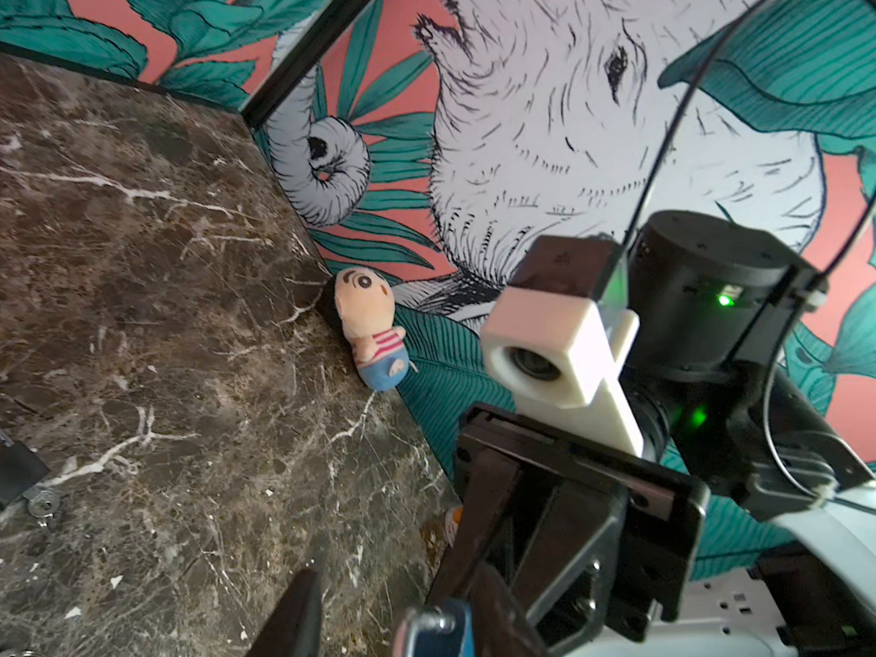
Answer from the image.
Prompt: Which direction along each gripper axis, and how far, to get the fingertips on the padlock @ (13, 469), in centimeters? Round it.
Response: left by 24 centimeters, down by 11 centimeters, forward by 16 centimeters

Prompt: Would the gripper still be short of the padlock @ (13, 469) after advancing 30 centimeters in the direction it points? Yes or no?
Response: no

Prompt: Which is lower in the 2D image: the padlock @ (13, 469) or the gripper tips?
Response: the gripper tips

